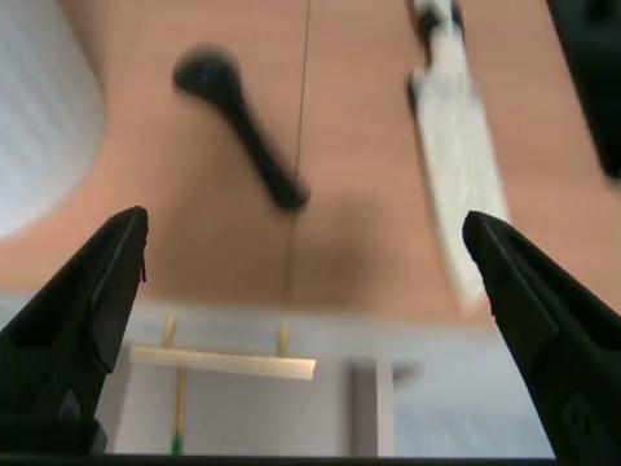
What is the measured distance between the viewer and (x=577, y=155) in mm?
336

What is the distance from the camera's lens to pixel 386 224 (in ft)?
0.92

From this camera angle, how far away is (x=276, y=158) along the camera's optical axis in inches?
10.85

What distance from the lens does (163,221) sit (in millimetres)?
260

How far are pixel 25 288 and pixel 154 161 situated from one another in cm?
11.0

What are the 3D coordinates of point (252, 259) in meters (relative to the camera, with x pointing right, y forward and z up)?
(-0.036, 0.257, -0.016)

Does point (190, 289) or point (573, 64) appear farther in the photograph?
point (573, 64)

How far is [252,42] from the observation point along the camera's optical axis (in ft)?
1.16

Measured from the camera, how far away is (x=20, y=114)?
0.19 meters

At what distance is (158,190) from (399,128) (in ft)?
0.59

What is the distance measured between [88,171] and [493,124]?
0.980ft

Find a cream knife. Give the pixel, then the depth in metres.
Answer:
(454,148), 0.306 metres

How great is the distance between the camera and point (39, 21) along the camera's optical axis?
0.632 ft

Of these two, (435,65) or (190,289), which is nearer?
(190,289)

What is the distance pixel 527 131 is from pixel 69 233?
1.107 feet

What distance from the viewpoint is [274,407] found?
23.14 inches

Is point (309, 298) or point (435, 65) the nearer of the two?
point (309, 298)

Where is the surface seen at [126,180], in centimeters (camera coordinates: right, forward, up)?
(-12.1, 26.8, 3.4)
